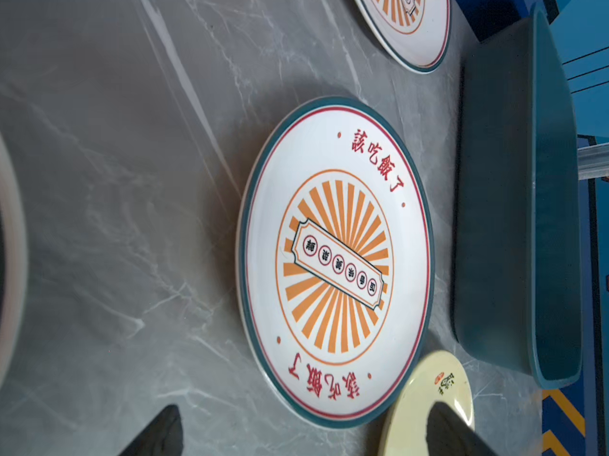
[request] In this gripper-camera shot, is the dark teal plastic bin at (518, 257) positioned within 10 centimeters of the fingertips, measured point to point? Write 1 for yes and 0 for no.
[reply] 0
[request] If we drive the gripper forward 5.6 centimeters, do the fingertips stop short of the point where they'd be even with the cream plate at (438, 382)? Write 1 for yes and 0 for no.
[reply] 1
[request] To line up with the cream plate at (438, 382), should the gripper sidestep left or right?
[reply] right
